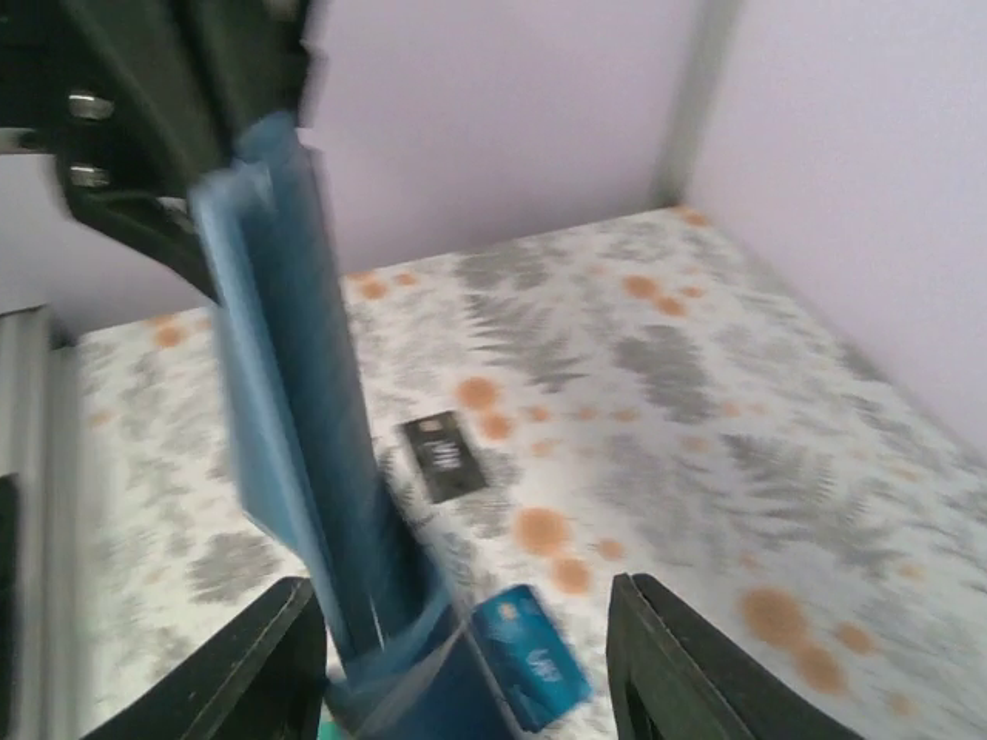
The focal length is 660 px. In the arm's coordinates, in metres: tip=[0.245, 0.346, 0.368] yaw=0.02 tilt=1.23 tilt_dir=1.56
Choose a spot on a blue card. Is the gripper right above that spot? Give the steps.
Blue card: pixel (537, 671)
Where the gripper would land: below the picture
Offset right in the picture: about 0.062 m
Offset up in the picture: about 0.128 m
Picture right, in the arm's axes = (cos(yaw), sin(yaw)) = (cos(0.02), sin(0.02)) = (1.000, 0.020)
Picture up, in the arm's axes = (-sin(yaw), cos(yaw)) = (-0.020, 1.000)
Move = offset right * picture right + offset up * picture up = 0.062 * (1.000, 0.020) + 0.128 * (-0.020, 1.000) = (0.059, 0.129) m
Goal = tip + move = (0.245, 0.346) + (0.059, 0.129) = (0.304, 0.475) m
Length of the move = sqrt(0.059^2 + 0.129^2) = 0.142 m
Lined up (within 0.02 m)? 0.142 >= 0.02, so no
